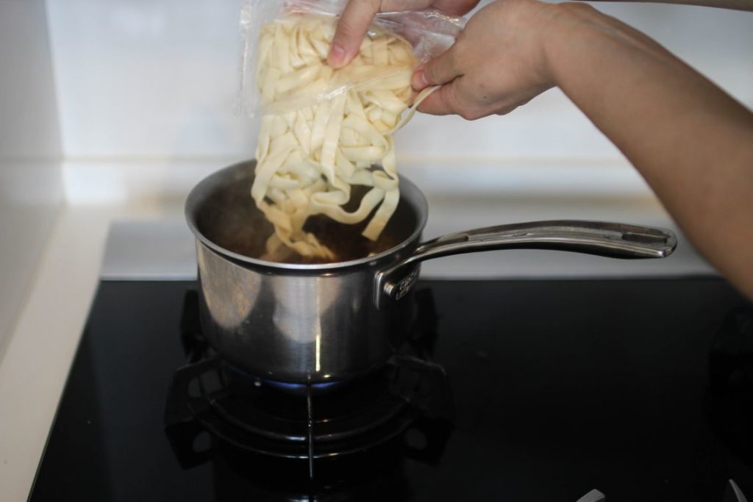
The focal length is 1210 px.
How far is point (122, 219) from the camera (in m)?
1.055
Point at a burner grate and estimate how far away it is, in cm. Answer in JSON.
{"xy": [309, 410], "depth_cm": 83.0}
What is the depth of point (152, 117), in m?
1.035
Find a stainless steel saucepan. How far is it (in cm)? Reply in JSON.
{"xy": [351, 286], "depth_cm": 79.9}
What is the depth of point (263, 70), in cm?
84.5
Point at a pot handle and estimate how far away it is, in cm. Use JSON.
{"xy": [530, 240], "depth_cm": 79.0}
